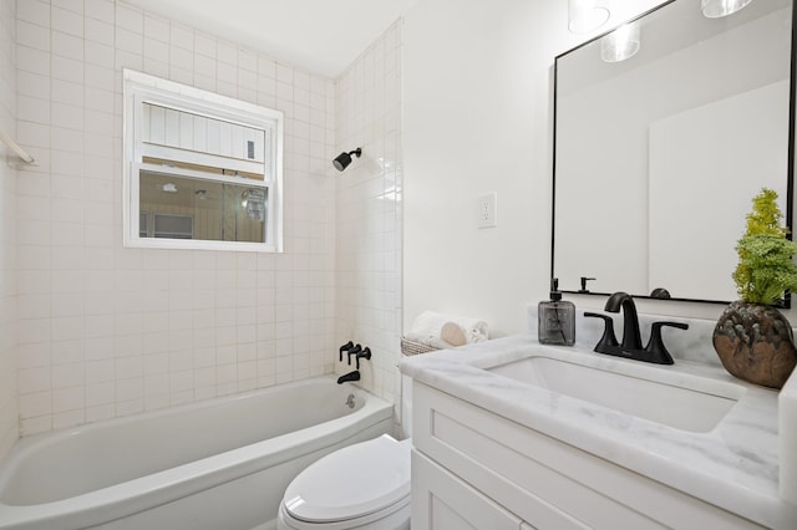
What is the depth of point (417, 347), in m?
1.50
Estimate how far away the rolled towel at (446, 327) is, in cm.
140.4
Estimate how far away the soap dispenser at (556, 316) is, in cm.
103.7
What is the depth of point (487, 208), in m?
1.39
